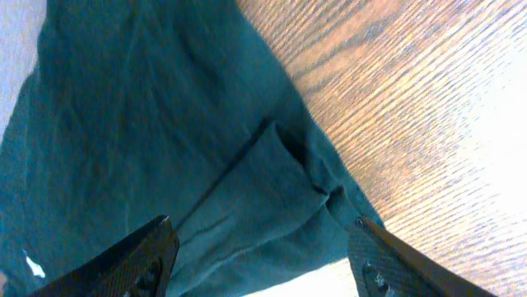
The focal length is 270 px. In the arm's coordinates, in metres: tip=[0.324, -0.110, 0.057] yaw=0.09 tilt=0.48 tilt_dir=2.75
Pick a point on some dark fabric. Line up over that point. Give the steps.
Dark fabric: pixel (161, 126)
Where the gripper would land: (308, 187)
Error right in the image ≈ -0.109 m
Error up in the image ≈ 0.028 m
Image right, in the arm's axes = (cos(yaw), sin(yaw)) = (cos(0.09), sin(0.09)) = (0.996, 0.090)
Image up, in the arm's axes = (-sin(yaw), cos(yaw)) = (-0.090, 0.996)
Move = error right · image right + error up · image up = -0.109 · (0.996, 0.090) + 0.028 · (-0.090, 0.996) = (-0.111, 0.018) m
Target = tip + move = (0.324, -0.110) + (-0.111, 0.018) = (0.213, -0.092) m
Length of the move = √((-0.111)² + 0.018²) = 0.112 m
Lined up already (within 0.02 m)? 0.112 ≥ 0.02, so no
